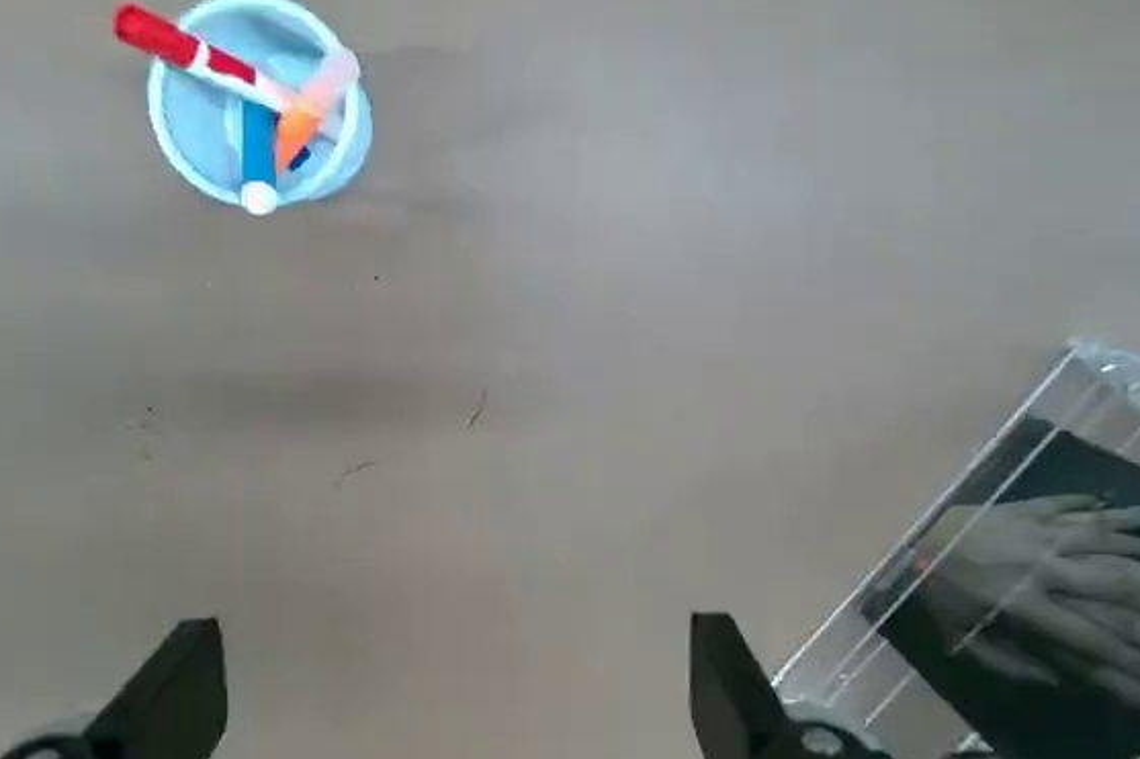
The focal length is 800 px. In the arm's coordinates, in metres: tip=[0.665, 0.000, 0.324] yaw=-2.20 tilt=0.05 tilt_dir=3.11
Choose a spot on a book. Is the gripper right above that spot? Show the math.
Book: at (1030, 594)
Where the gripper would land: (479, 351)
Offset right in the picture ~ 0.296 m
Offset up in the picture ~ -0.125 m
Picture right, in the arm's axes = (cos(yaw), sin(yaw)) = (cos(-2.20), sin(-2.20)) = (-0.589, -0.808)
Picture up, in the arm's axes = (-sin(yaw), cos(yaw)) = (0.808, -0.589)
Move = offset right * picture right + offset up * picture up = 0.296 * (-0.589, -0.808) + (-0.125) * (0.808, -0.589) = (-0.275, -0.166) m
Target = tip + move = (0.665, 0.000) + (-0.275, -0.166) = (0.390, -0.166) m
Length of the move = sqrt((-0.275)**2 + (-0.166)**2) = 0.321 m
Lined up (within 0.02 m)? 0.321 >= 0.02, so no
